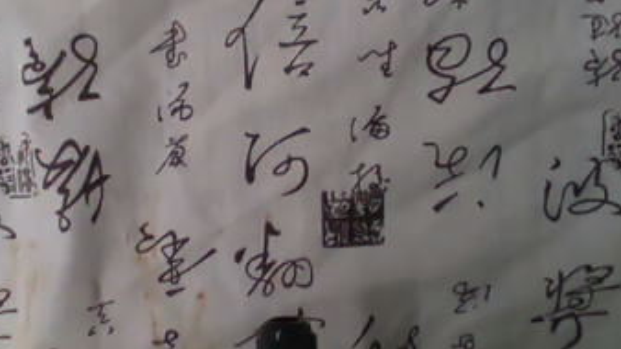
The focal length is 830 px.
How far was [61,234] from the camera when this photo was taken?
0.39 meters

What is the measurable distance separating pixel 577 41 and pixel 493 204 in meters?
0.09

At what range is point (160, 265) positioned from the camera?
401mm

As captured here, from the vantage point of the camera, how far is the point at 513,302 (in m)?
0.41

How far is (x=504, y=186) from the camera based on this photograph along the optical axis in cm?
41.1

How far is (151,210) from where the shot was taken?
0.40 m

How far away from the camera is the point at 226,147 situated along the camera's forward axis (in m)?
0.40

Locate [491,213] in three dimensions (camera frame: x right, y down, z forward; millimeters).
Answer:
(88, 19, 411)

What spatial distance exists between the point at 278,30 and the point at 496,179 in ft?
0.42

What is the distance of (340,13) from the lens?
0.40 metres

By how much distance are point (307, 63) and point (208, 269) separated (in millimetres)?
111

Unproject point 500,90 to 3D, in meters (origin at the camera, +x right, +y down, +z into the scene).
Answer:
(0.091, -0.040, 0.408)

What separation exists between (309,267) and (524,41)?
5.87 inches

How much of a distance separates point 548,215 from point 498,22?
96 millimetres

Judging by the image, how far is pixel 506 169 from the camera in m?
0.41

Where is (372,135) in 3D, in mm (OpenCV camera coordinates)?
(30, -19, 407)

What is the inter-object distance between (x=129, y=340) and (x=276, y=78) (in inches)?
5.82

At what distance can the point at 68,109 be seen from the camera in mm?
391
